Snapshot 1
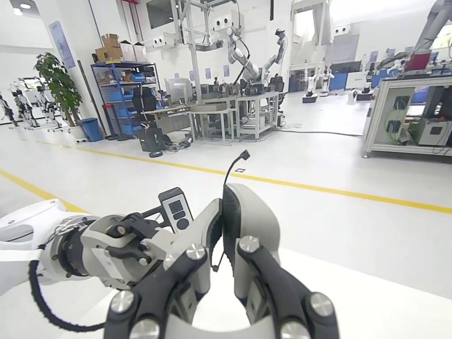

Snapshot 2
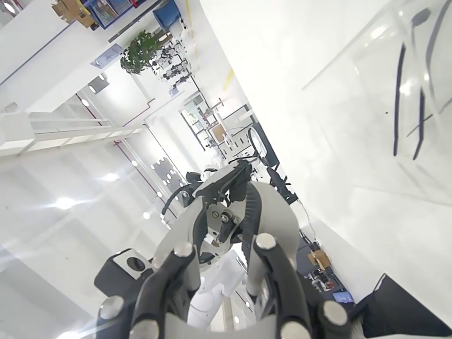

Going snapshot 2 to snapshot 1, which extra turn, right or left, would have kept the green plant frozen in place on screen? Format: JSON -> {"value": "left"}
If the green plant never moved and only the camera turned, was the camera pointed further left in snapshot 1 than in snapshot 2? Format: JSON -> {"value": "no"}
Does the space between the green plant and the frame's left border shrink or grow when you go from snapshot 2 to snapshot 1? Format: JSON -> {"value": "shrink"}
